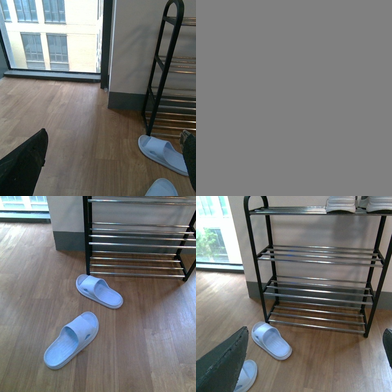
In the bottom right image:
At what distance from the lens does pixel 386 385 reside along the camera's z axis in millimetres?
573

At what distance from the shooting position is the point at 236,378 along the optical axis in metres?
0.086

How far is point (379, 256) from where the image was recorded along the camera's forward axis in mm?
609

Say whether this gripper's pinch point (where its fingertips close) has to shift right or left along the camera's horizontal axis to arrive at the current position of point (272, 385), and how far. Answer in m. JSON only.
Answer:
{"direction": "left", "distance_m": 0.093}

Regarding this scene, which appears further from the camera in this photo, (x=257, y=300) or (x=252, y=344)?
(x=257, y=300)

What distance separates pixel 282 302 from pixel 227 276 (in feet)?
1.993

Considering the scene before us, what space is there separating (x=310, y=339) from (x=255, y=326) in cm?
27.8

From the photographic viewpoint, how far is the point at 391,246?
48.2 cm

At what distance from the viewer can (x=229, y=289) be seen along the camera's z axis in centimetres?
118.9

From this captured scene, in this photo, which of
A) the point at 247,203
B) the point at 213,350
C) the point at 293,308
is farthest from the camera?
the point at 293,308

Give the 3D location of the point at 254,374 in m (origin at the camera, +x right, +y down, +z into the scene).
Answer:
(-0.154, 0.315, 0.637)

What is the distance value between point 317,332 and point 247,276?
0.542 metres

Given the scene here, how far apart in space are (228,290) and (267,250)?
1.889 feet

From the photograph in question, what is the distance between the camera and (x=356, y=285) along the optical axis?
0.879m

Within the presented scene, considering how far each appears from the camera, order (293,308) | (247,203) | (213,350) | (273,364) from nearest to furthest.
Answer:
(213,350) → (247,203) → (273,364) → (293,308)

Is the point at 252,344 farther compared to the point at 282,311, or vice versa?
the point at 282,311

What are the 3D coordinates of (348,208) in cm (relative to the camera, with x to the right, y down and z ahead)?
(15.6, -24.8, 46.1)

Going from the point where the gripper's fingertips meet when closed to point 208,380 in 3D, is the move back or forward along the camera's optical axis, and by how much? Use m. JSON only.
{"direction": "back", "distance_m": 0.035}

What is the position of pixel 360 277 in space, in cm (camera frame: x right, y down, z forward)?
(35.4, -8.8, 84.9)

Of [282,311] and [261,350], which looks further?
[282,311]

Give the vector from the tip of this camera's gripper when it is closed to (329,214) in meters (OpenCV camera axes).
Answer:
(0.093, -0.264, 0.385)

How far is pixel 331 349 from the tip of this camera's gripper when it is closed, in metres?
0.673

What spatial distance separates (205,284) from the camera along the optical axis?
125.6 cm

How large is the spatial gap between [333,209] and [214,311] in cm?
85.8

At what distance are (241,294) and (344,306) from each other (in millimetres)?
685

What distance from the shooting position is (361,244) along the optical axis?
0.709 m
